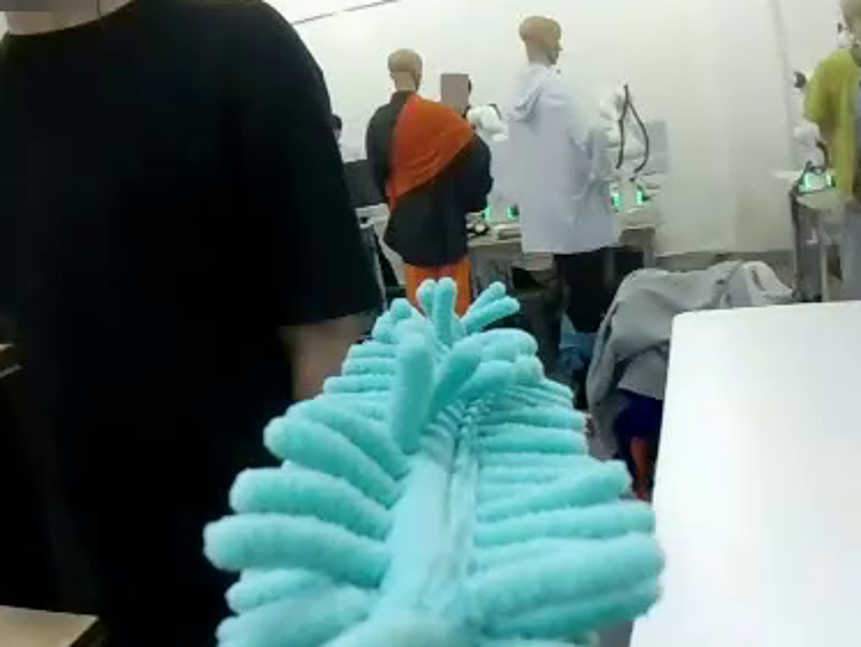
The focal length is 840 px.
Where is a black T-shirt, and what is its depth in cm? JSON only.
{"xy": [137, 199], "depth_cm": 59.8}
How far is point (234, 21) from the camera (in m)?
0.616
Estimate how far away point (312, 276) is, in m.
0.647
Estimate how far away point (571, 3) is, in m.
4.678
